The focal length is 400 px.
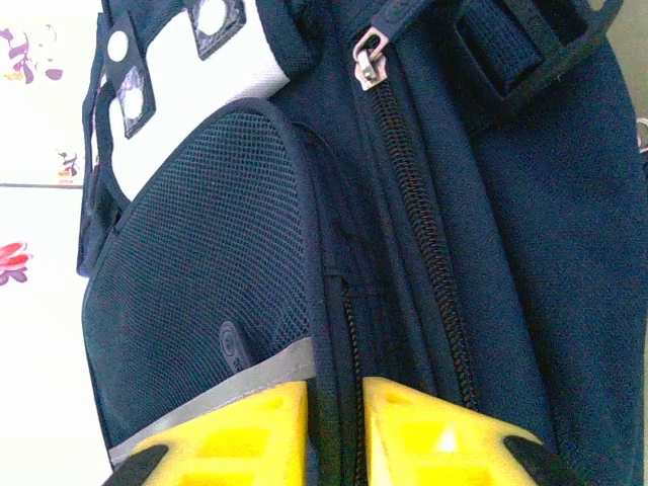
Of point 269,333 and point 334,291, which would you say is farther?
point 269,333

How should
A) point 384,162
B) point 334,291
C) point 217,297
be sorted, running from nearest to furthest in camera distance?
point 334,291, point 384,162, point 217,297

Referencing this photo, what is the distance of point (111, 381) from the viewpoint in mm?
213

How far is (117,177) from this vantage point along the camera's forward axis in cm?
20.9

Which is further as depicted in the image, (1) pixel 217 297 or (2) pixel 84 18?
(2) pixel 84 18

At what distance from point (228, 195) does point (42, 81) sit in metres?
0.501

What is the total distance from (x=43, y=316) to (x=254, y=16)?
682 millimetres

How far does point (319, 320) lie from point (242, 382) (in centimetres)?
4.4

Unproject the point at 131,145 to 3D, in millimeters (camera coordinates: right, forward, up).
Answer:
(-100, 200, 50)

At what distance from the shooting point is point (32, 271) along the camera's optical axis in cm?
64.2

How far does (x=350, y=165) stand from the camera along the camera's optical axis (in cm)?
13.1

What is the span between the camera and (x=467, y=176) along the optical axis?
12.8 cm

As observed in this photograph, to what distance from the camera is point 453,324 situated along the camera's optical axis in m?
0.113

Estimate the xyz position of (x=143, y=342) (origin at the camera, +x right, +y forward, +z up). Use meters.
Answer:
(-0.086, 0.184, -0.047)

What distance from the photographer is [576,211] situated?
0.432ft

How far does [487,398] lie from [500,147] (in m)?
0.086

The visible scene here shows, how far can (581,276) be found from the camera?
0.130 metres
